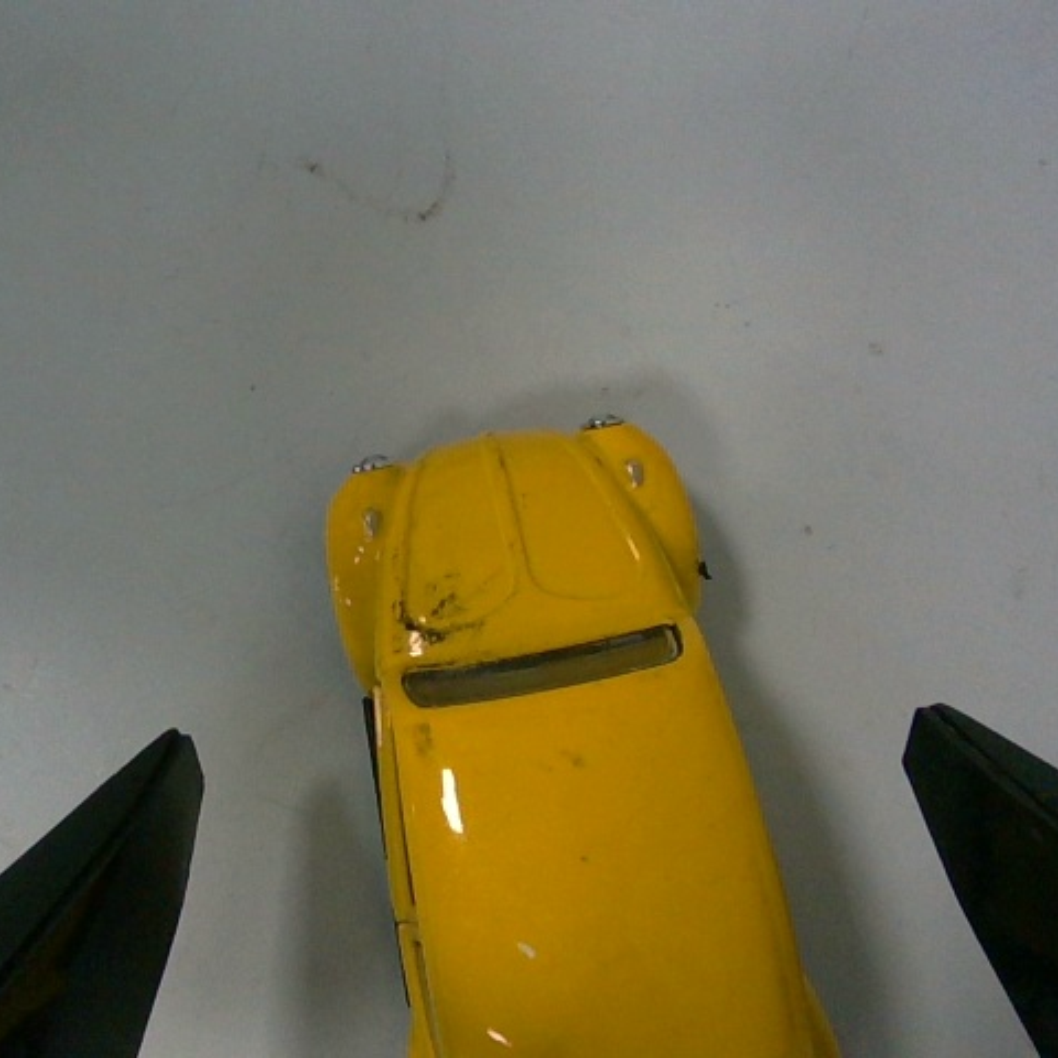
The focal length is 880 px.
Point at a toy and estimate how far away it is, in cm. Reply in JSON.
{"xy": [565, 748], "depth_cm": 9.2}
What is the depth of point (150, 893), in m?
0.09
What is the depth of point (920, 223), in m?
0.16
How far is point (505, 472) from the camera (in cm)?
11.0
